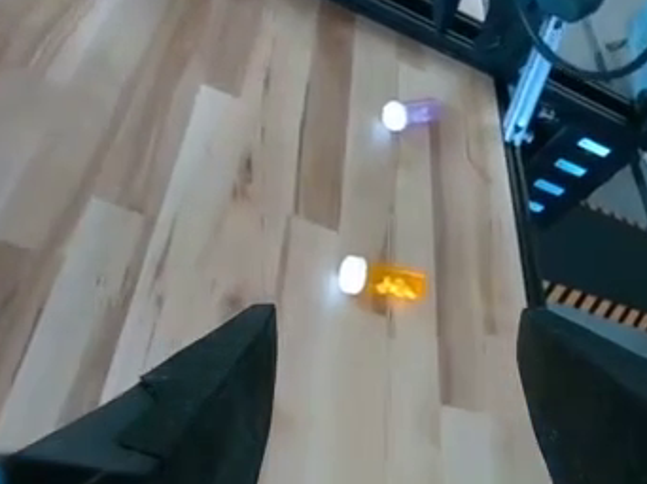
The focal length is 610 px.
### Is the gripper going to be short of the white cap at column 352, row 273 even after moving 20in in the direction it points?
No.

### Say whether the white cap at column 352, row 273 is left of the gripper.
Yes.

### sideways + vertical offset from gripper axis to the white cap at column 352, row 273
0.5in left / 5.0in down.

